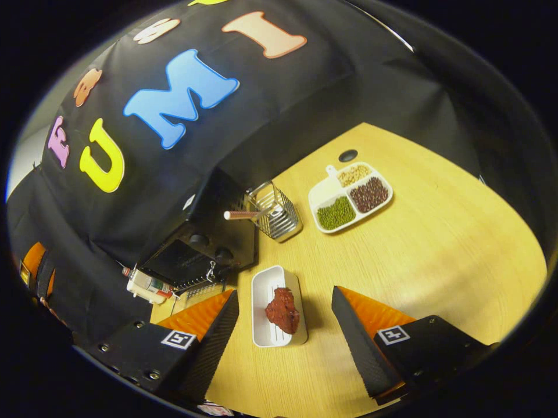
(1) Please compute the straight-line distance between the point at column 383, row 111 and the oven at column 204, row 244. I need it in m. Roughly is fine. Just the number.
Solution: 0.65
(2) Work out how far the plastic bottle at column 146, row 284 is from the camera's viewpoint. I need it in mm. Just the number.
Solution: 459
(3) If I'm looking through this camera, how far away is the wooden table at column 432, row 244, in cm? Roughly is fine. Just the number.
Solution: 18
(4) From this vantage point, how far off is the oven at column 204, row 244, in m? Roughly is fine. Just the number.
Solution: 0.32
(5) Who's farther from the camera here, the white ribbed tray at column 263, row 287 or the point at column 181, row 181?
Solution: point at column 181, row 181
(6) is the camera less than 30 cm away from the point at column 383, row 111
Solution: No.
